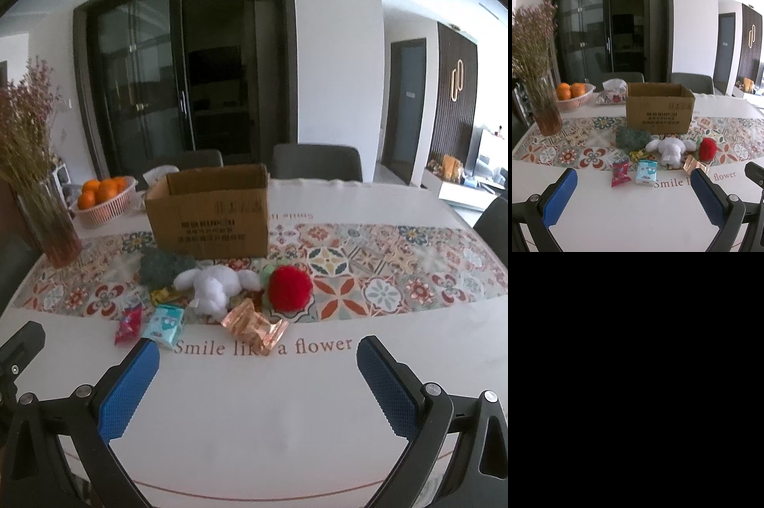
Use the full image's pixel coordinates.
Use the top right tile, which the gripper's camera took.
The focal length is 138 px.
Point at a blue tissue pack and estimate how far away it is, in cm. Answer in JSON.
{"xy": [646, 173], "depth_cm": 34.1}
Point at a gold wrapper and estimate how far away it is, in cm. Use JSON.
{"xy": [639, 154], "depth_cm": 39.9}
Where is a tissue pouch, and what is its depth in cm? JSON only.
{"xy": [612, 94], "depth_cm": 68.1}
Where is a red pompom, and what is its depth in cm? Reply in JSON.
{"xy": [708, 150], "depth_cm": 36.9}
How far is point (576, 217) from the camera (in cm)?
26.4
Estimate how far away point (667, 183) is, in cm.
34.3
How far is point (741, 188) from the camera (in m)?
0.294
